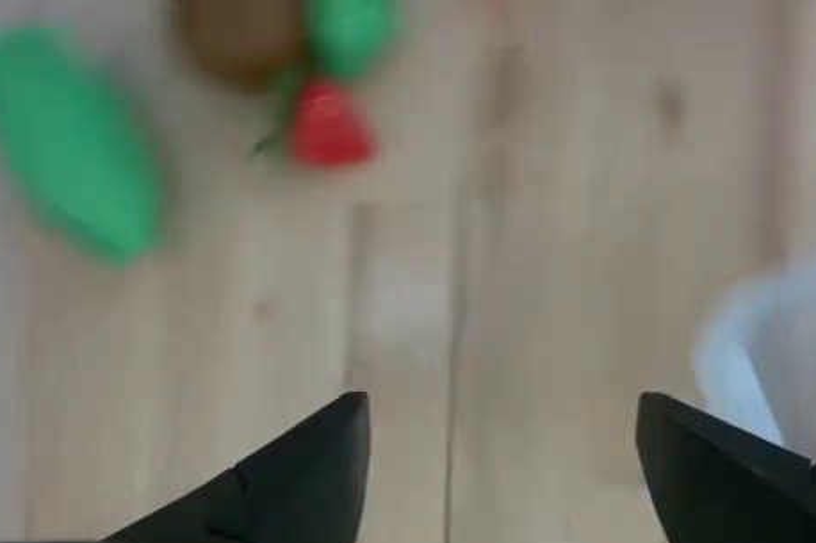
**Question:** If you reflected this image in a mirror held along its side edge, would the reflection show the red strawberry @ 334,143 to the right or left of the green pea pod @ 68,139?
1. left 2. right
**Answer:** 1. left

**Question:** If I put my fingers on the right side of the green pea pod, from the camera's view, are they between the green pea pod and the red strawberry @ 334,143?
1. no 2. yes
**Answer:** 2. yes

